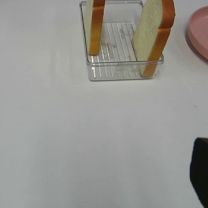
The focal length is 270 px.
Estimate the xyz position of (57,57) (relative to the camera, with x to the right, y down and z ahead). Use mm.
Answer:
(-89, -91, 510)

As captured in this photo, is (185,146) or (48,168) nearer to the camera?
(48,168)

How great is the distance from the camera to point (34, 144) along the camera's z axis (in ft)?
1.290

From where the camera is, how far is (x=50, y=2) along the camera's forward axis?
624mm

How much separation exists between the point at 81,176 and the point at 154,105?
17.5 centimetres

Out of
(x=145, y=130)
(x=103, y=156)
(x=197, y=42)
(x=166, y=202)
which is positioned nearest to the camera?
(x=166, y=202)

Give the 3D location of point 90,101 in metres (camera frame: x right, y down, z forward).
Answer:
(-0.024, -0.004, 0.450)

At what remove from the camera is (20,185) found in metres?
0.355

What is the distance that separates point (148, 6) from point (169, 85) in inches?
5.68

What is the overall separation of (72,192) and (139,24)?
328mm

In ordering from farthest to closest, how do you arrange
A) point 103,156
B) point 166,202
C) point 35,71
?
point 35,71, point 103,156, point 166,202

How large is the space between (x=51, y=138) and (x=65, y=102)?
7.1cm

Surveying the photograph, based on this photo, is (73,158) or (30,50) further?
(30,50)

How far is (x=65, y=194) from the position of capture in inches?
13.93

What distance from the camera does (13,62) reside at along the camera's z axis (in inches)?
19.35

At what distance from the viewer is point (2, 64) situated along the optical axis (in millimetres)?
486

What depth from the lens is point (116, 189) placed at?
1.194 ft

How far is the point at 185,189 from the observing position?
14.73 inches

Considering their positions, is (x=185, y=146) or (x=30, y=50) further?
(x=30, y=50)

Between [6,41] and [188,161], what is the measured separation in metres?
0.402

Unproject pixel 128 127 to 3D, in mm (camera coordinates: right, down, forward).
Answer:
(38, 37, 425)

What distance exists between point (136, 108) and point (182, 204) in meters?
0.157

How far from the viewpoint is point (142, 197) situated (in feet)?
1.185
